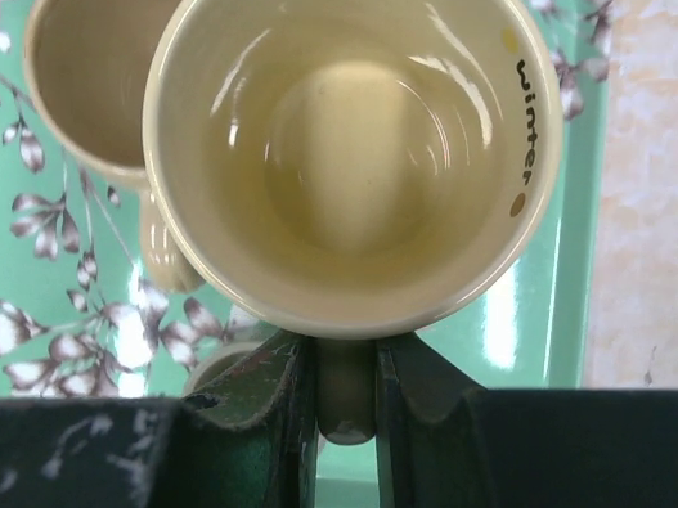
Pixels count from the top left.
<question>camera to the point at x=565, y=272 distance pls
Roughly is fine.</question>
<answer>approx. 25 centimeters</answer>
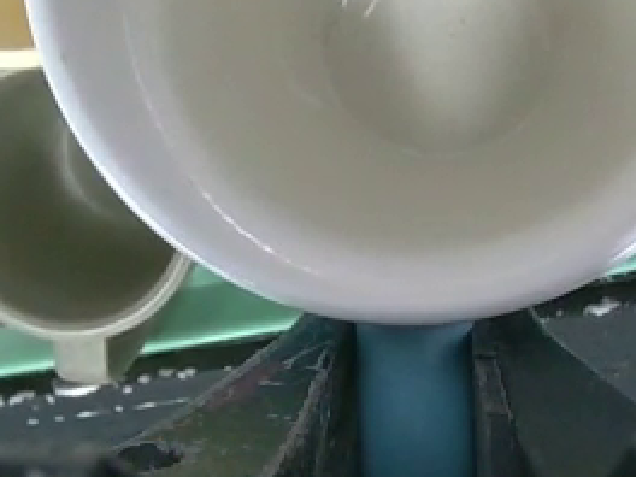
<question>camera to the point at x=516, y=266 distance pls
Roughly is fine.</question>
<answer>approx. 10 centimeters</answer>
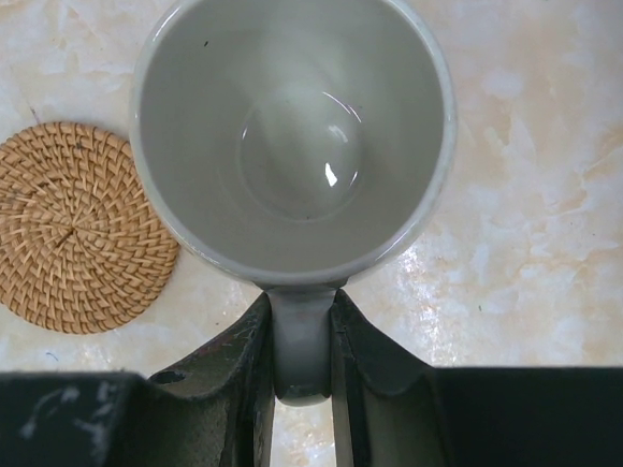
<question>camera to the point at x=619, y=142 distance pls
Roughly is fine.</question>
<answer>approx. 19 centimeters</answer>
